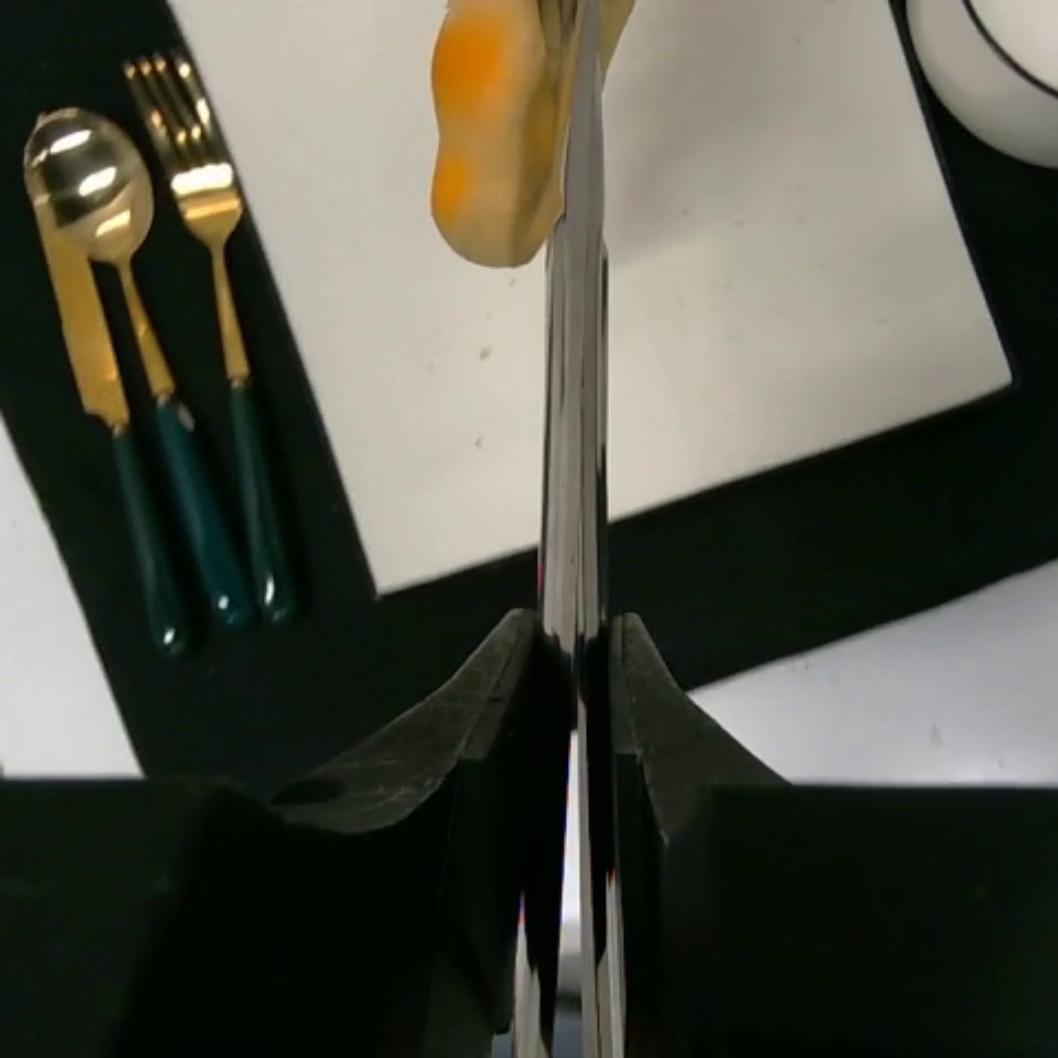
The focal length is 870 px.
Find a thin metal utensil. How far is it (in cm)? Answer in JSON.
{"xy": [170, 93], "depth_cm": 29.0}
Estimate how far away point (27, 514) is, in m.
0.322
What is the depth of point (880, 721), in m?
0.294
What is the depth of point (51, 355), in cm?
30.8
